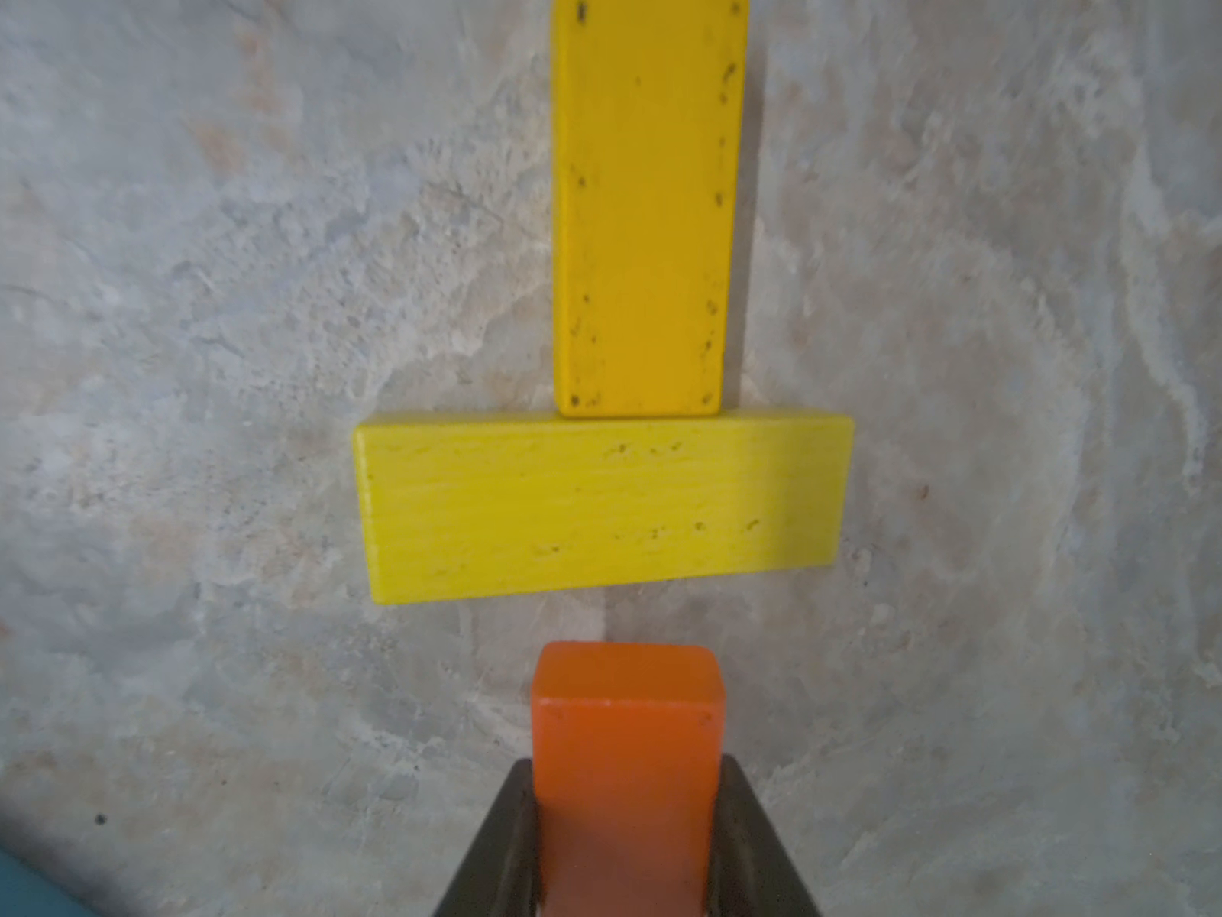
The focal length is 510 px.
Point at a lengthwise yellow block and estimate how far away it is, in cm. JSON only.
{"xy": [648, 205], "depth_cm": 8.5}
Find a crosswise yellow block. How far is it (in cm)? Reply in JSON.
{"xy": [603, 507], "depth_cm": 9.4}
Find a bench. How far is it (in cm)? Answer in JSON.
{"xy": [145, 396], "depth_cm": 8.6}
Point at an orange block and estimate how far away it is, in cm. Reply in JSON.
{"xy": [625, 698], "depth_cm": 7.7}
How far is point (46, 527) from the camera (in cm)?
8.7
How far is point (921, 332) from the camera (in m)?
0.119
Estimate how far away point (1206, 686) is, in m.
0.183
